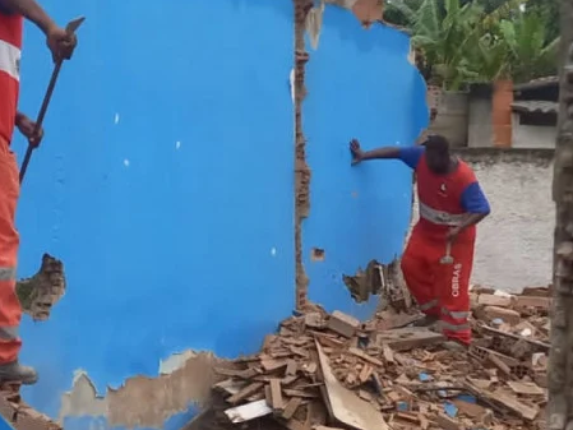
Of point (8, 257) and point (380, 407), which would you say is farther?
point (380, 407)

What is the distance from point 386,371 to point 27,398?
3847 mm

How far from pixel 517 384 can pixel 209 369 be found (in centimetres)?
304

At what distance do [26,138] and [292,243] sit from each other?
160 inches

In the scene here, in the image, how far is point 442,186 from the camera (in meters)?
10.1

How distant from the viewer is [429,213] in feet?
33.5

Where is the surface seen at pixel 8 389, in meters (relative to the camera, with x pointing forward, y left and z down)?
(4.82, 1.23, 0.77)

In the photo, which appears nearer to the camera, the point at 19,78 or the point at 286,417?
the point at 19,78

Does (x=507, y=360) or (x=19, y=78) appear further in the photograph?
(x=507, y=360)

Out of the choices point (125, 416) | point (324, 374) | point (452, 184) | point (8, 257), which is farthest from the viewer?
point (452, 184)

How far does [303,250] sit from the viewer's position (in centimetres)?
963

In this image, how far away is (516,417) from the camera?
892 centimetres

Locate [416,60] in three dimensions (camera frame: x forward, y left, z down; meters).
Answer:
(12.95, -1.48, -1.76)

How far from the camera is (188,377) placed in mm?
7690

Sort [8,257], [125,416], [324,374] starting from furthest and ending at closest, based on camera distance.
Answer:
[324,374], [125,416], [8,257]

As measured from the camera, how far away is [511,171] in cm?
1420

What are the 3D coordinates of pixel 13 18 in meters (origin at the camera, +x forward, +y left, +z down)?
(4.81, 1.18, -0.85)

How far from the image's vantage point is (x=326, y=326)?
9.33 meters

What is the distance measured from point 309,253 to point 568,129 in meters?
6.41

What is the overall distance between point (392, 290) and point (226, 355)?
3398 mm

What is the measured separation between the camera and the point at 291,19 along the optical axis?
9.37 m

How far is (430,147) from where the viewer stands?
996 cm

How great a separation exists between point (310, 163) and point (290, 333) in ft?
5.13
